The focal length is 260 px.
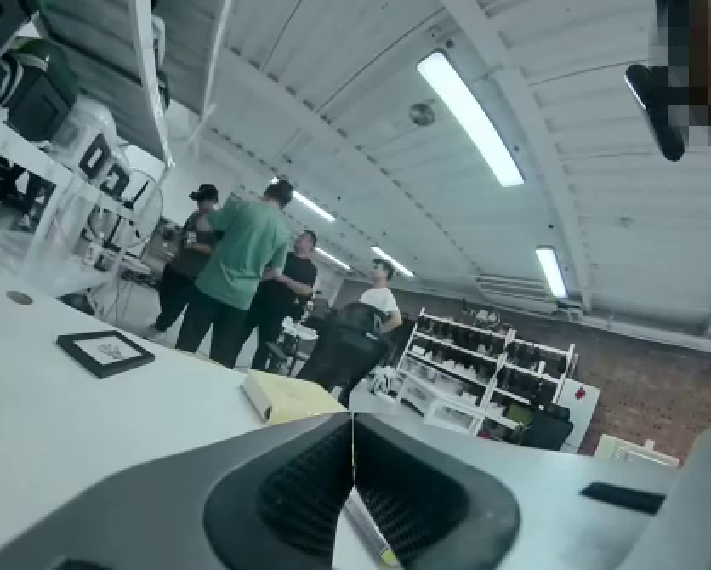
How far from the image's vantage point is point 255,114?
285.0 centimetres

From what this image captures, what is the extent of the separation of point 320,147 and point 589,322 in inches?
185.32

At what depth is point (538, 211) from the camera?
2430mm

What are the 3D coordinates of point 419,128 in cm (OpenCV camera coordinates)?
(60.4, -147.8, 218.5)

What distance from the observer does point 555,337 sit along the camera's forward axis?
139.28 inches

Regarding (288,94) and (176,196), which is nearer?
(288,94)

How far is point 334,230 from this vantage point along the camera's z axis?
4.94 m

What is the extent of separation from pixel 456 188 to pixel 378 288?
155.9 centimetres

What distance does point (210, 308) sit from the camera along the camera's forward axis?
1.47m

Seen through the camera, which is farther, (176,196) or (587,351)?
(176,196)

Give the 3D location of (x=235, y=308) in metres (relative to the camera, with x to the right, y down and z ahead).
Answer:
(-0.753, 0.149, 1.525)

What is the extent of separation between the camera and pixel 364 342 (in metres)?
1.40

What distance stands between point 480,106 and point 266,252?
5.349ft

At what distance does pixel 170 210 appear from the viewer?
3980 mm

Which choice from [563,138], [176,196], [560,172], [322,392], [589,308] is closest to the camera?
[322,392]

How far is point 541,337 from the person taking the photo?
369.3 centimetres

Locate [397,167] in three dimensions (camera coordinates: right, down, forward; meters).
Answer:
(0.499, -1.404, 2.906)

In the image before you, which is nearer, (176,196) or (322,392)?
(322,392)

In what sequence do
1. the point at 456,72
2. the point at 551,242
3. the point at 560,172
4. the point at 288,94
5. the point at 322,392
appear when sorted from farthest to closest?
the point at 551,242
the point at 288,94
the point at 560,172
the point at 456,72
the point at 322,392

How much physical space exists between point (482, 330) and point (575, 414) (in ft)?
6.36

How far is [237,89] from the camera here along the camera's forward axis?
2.46 m

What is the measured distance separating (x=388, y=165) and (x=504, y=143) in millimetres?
1646

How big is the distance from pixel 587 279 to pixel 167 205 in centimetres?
674.6
